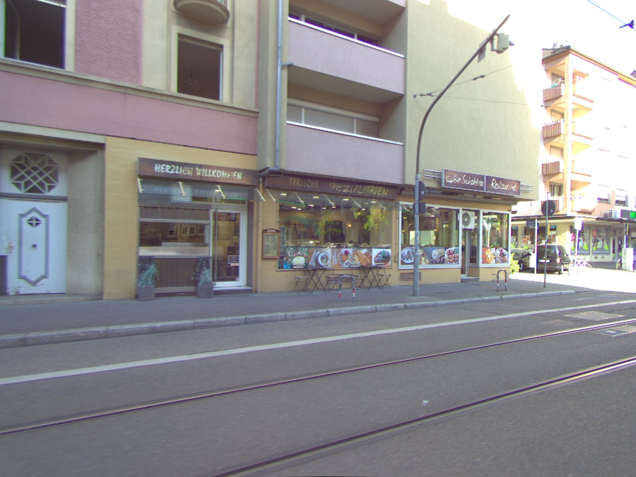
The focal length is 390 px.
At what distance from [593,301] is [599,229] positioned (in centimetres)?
2725

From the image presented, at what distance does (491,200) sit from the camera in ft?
52.6

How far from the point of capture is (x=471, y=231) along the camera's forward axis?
52.6ft

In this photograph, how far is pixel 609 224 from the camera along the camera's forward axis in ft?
106

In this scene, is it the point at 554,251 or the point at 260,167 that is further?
the point at 554,251

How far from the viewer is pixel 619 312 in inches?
333

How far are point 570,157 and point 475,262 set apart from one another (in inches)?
895

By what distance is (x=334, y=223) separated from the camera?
1618cm

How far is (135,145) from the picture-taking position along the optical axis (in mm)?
9662

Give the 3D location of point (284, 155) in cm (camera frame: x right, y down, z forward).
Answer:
(-93, -219, 1084)

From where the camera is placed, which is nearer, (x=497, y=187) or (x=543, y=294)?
(x=543, y=294)

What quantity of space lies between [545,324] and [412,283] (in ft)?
14.7

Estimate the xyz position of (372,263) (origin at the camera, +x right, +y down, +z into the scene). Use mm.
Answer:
(1790, 783, 12762)

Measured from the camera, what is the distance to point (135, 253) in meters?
9.69

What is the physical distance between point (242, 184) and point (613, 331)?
29.4 ft

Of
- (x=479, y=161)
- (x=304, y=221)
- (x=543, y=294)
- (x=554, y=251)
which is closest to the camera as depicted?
(x=543, y=294)

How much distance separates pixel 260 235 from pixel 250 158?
2.08 meters

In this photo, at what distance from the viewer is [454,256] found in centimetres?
1502

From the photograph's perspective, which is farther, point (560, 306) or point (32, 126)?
point (560, 306)

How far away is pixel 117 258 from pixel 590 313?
10.9 meters

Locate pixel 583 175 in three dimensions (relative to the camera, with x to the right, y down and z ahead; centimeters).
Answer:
(2085, -477, 2999)

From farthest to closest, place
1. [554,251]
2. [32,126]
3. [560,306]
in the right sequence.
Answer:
[554,251] > [560,306] > [32,126]

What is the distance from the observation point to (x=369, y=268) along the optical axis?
13.0 metres
